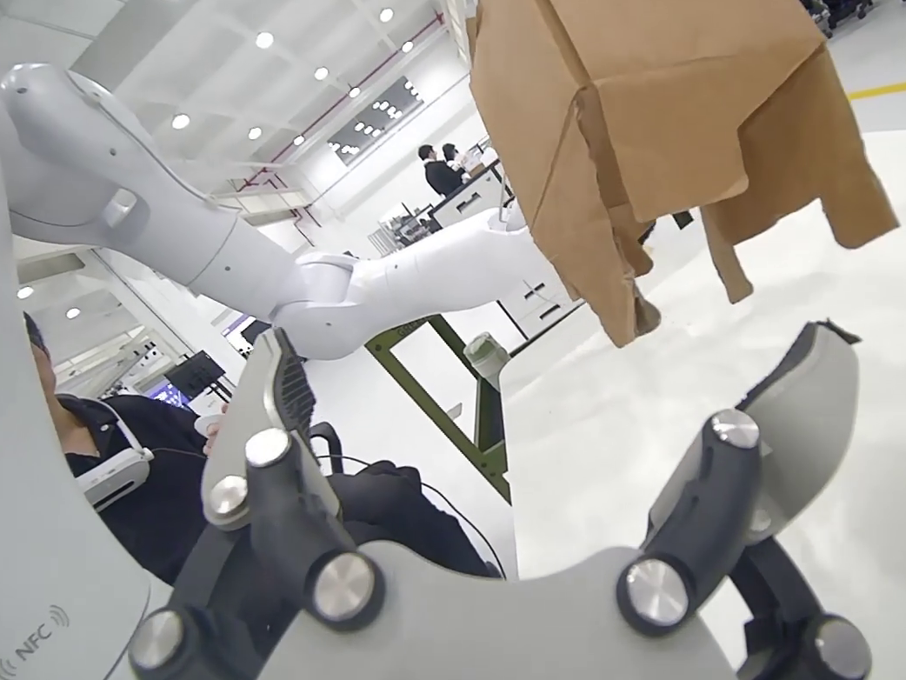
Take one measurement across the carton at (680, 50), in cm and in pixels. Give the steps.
True size ~ 11.0 cm
Edge pixels: (488, 132), (798, 1)
Size in the image = sqrt((798 - 488)**2 + (132 - 1)**2) = 337 px
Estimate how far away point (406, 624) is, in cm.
5.5
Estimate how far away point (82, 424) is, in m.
0.758
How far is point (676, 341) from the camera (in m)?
0.436
